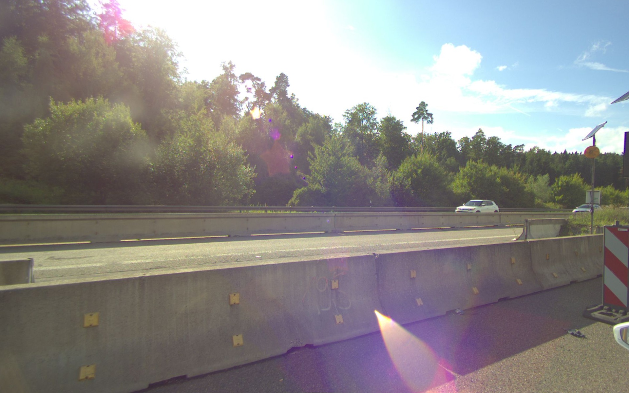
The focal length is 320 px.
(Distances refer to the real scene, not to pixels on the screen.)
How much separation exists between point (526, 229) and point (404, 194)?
23.7 meters

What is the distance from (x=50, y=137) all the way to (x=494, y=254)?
23008mm

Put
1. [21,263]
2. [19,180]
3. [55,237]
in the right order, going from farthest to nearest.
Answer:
1. [19,180]
2. [55,237]
3. [21,263]

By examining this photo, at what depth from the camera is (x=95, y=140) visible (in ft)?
65.4

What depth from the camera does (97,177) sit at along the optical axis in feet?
72.9

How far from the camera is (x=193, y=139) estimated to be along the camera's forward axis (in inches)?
1013

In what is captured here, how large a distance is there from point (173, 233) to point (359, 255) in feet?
20.2

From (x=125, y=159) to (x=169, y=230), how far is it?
1330cm

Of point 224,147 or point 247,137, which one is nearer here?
point 224,147

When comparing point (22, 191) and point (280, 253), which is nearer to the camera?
point (280, 253)

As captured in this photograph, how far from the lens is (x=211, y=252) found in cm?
746

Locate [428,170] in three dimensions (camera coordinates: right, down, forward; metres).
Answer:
(13.07, -3.18, 37.70)

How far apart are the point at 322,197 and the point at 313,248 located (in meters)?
21.8

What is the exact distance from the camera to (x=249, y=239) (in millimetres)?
9863

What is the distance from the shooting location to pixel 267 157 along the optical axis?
48322mm

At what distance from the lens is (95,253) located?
7.01 metres

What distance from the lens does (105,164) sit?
20.4m

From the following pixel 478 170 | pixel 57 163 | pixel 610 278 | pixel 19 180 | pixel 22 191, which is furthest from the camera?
pixel 478 170

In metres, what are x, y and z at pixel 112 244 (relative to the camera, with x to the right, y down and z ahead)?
(-5.33, 1.15, 8.41)

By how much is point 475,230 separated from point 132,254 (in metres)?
13.3

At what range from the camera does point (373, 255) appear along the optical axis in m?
7.67

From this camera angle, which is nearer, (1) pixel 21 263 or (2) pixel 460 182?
(1) pixel 21 263

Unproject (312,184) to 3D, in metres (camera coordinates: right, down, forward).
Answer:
(-0.42, -1.28, 30.74)
